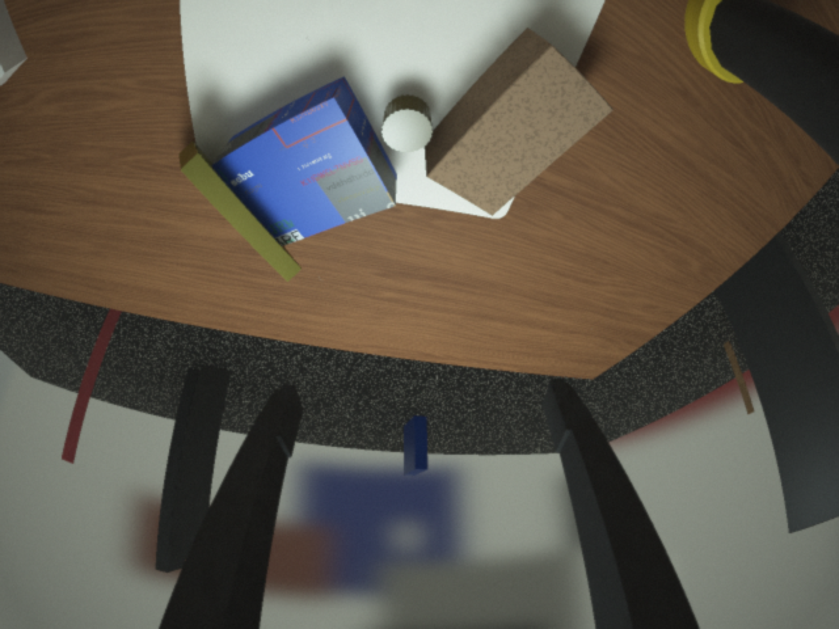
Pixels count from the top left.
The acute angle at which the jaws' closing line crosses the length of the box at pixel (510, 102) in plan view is 54°.
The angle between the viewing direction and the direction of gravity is 56°.
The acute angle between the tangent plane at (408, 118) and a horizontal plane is 0°.
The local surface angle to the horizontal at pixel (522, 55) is 90°.
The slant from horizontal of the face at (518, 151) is 0°.
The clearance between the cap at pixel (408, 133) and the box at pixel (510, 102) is 6 millimeters.
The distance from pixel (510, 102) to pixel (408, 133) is 74 millimeters.
